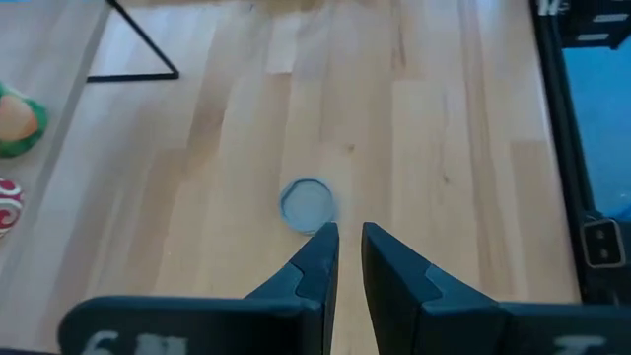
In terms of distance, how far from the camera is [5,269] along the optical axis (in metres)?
0.264

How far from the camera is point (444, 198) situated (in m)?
0.373

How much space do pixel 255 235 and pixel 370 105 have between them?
0.227 metres

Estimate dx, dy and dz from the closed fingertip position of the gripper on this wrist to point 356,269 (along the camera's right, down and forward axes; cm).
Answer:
(3.3, 8.2, 25.2)

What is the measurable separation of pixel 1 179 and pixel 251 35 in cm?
36.5

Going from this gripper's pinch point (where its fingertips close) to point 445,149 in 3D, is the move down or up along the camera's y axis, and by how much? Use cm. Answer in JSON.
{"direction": "up", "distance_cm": 5.8}

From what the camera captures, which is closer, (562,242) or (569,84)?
(562,242)

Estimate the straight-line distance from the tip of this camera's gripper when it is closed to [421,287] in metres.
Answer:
0.048

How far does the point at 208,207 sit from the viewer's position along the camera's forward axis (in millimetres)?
414

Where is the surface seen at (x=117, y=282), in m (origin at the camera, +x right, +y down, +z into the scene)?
(-0.253, 0.128, 0.399)

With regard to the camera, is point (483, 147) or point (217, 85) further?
point (217, 85)

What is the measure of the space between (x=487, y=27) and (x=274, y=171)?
35.9cm

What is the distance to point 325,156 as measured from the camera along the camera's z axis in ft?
1.358

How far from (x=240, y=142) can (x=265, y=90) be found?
88mm

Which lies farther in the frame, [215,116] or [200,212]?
[215,116]

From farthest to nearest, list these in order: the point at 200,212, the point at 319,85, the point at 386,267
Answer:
1. the point at 319,85
2. the point at 200,212
3. the point at 386,267

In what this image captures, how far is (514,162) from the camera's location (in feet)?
1.232

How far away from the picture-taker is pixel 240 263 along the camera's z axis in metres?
0.384

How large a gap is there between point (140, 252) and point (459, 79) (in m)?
0.476

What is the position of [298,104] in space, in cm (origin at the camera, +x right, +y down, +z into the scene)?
(-2.8, -10.7, 44.6)

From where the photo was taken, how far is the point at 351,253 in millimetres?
368

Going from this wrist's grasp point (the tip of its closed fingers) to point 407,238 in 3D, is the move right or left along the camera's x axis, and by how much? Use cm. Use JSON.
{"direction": "right", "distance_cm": 9.2}

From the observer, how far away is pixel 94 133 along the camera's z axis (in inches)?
19.02

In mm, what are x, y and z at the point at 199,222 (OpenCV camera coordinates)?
(-152, 53, 409)

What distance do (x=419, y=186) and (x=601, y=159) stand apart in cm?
23.1

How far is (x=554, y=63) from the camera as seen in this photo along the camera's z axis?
41.0 centimetres

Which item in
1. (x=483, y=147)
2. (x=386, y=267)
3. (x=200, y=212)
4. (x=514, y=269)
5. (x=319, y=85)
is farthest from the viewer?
(x=319, y=85)
